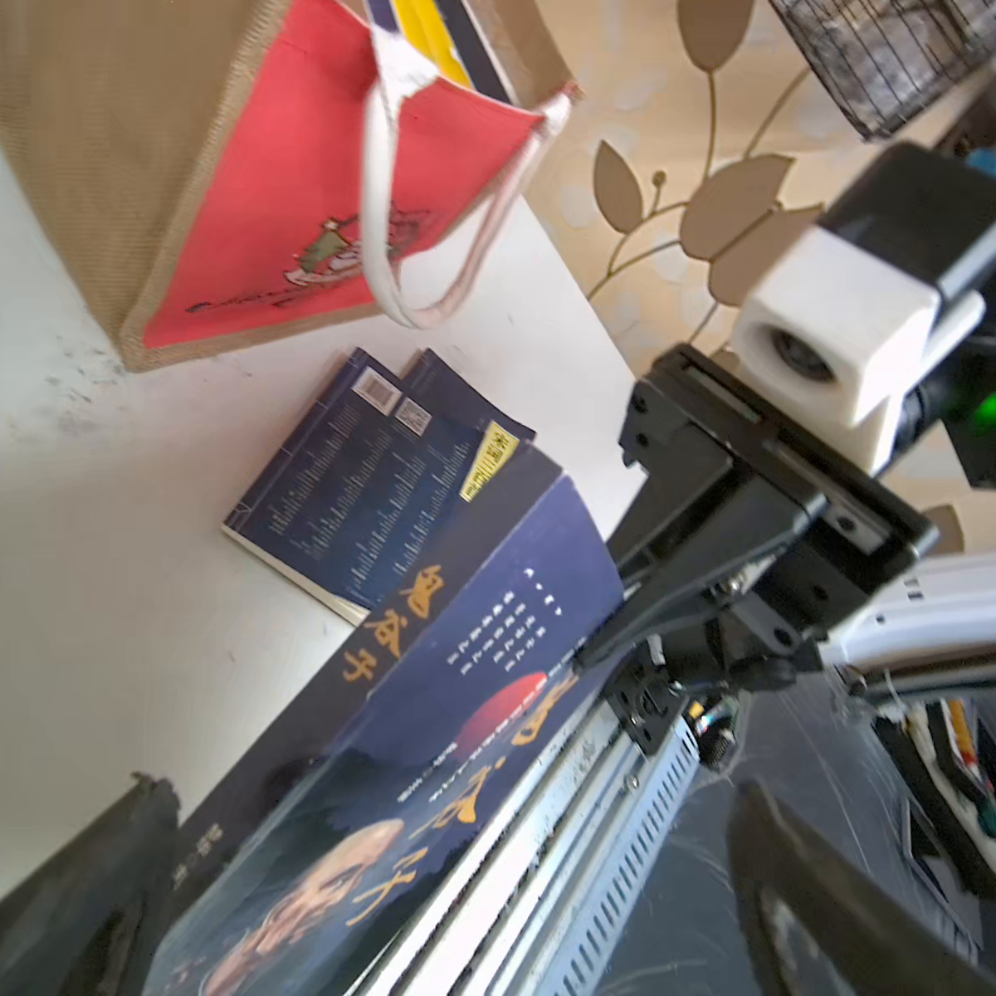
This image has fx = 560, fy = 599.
Suppose the lens faces south horizontally: is the dark book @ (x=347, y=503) more to the east or west of the image centre?
east
If a curtain were drawn across the photo starting from the left edge, would the dark book be hidden before the centre is?
yes
